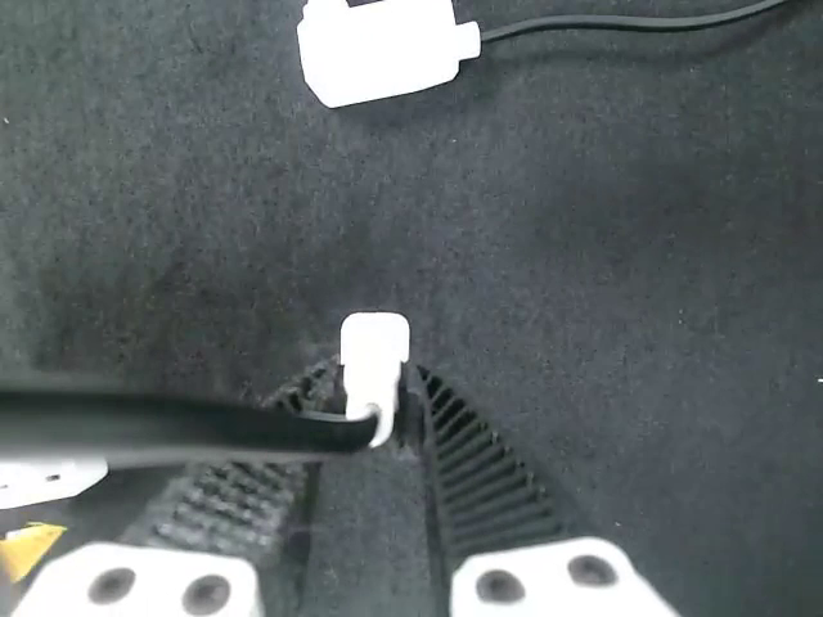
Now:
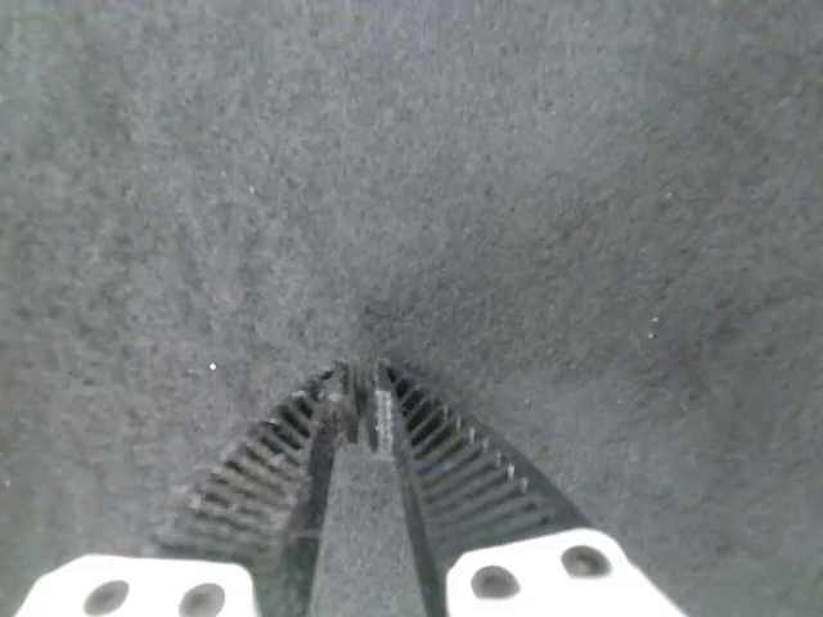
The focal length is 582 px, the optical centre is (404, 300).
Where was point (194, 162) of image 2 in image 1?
[404, 247]
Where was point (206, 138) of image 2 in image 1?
[409, 233]
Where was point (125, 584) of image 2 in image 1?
on the gripper
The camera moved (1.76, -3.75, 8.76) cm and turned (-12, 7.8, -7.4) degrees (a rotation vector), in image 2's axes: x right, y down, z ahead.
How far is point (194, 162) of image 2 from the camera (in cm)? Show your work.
Same point in image 1: (404, 247)
Lens distortion: small
With the camera's turn undone = (404, 247) rotated by (12, -7.8, 7.4) degrees = (338, 114)
Shift in x = 338 - 194 = 144 px
Pixels from centre = 338 - 404 = -66 px
Depth = (focal length · move right - pixels from centre · move ahead) / shift = (582 · 1.76 - (-66) · 8.76) / 144 = (1024.32 - (-578.16)) / 144 = 1602.48 / 144 = 11.1 cm
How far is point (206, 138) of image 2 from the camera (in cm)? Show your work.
Same point in image 1: (409, 233)
Lens distortion: small
With the camera's turn undone = (409, 233) rotated by (12, -7.8, 7.4) degrees = (345, 100)
Shift in x = 345 - 206 = 139 px
Pixels from centre = 345 - 404 = -59 px
Depth = (focal length · move right - pixels from centre · move ahead) / shift = (582 · 1.76 - (-59) · 8.76) / 139 = (1024.32 - (-516.84)) / 139 = 1541.16 / 139 = 11.1 cm
